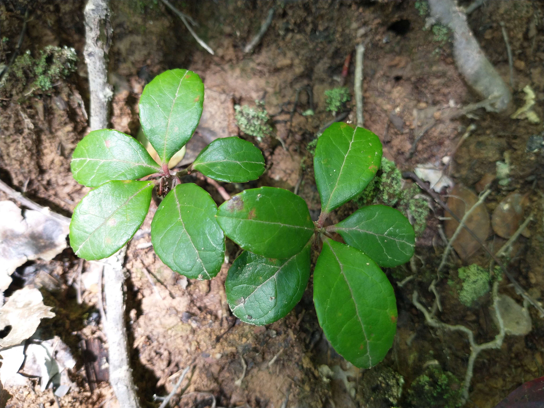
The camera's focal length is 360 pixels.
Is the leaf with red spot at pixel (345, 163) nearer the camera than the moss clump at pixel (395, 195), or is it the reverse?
leaf with red spot
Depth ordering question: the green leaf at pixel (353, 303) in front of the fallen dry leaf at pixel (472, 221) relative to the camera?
yes
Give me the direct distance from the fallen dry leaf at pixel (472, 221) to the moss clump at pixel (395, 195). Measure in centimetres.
3.5
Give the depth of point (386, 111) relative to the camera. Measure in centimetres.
14.6
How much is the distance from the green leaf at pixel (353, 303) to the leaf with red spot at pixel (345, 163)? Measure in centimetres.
4.2
